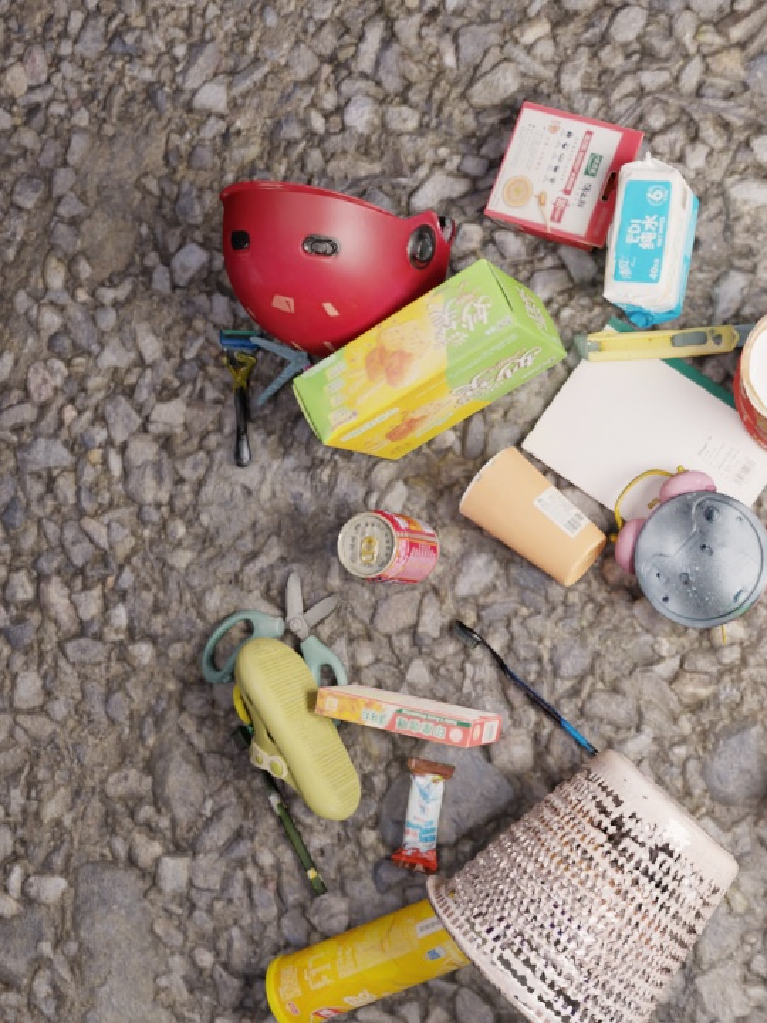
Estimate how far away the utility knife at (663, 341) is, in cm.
117.8
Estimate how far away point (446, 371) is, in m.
1.15
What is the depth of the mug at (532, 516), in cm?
118.7
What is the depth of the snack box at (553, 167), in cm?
121.5
